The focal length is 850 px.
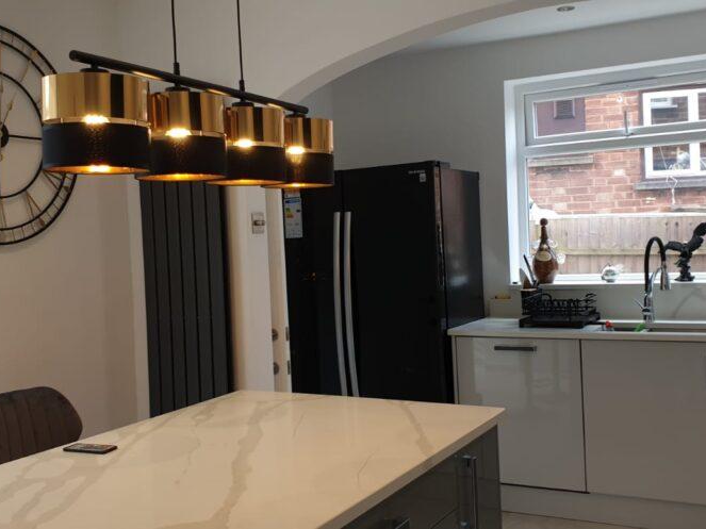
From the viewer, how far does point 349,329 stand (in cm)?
442

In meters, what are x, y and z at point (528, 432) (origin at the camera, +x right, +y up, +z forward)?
(0.84, -0.81, 4.14)

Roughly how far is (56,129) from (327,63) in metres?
1.98

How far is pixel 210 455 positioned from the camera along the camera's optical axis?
1.98 m

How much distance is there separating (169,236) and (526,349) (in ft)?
5.83

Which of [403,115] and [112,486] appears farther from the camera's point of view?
[403,115]

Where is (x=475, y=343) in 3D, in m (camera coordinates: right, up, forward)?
(0.60, -0.39, 4.27)

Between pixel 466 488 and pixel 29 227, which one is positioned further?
pixel 29 227

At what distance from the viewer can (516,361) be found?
417cm

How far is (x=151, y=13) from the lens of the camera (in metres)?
3.73

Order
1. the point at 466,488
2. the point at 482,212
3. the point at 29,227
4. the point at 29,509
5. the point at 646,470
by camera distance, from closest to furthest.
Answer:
the point at 29,509 < the point at 466,488 < the point at 29,227 < the point at 646,470 < the point at 482,212

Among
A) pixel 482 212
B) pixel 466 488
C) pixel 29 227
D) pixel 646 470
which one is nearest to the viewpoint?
pixel 466 488

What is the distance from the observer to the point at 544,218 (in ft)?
15.6

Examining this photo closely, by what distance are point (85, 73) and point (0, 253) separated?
6.36 ft

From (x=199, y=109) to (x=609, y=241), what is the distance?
138 inches

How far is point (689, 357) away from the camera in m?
3.80

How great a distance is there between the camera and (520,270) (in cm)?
472

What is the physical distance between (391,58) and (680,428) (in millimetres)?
2609

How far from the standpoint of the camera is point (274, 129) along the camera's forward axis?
2.01 metres

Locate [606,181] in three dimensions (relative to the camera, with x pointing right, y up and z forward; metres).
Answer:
(1.39, 0.46, 4.80)

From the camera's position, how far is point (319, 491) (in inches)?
65.6

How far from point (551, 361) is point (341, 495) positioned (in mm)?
2628

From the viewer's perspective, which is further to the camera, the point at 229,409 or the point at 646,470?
the point at 646,470
